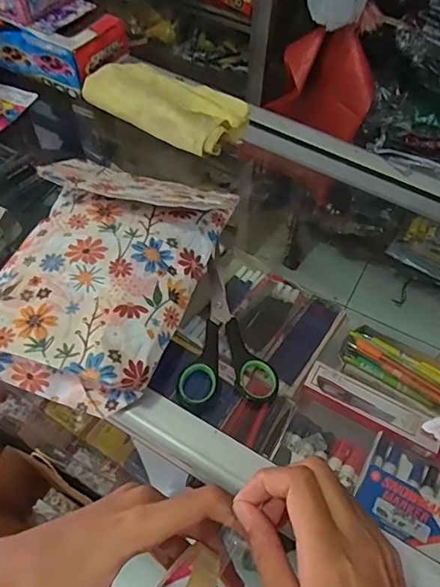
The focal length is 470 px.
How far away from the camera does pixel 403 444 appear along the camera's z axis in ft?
1.79

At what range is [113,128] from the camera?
57.99 inches

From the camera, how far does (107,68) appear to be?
0.54m

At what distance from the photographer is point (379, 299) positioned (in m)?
1.70

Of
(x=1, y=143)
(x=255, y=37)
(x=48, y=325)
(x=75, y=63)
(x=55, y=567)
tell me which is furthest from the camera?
(x=255, y=37)

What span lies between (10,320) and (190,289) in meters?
0.13

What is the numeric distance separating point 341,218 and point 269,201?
0.764 ft

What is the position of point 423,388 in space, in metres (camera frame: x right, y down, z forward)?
(0.252, 0.117, 0.573)

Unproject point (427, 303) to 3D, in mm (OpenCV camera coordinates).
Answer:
(739, 36, 1657)

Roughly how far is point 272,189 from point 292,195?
67 millimetres

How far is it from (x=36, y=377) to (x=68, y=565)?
0.13 m

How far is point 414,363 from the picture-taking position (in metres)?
0.60

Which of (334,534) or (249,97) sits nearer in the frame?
(334,534)

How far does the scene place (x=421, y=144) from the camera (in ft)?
3.78

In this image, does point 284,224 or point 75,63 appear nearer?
point 75,63

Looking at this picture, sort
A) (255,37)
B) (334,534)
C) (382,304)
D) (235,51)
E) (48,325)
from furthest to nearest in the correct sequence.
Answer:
(382,304) > (235,51) > (255,37) > (48,325) > (334,534)

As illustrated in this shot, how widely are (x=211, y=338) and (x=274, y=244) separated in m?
1.41

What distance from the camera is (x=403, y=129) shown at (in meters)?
1.15

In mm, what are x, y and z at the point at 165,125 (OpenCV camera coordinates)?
(-56, -174, 495)

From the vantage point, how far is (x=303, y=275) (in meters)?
1.74

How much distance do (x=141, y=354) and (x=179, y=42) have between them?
140.6cm

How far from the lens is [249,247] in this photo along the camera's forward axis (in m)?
1.76

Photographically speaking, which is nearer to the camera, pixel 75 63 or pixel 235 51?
pixel 75 63
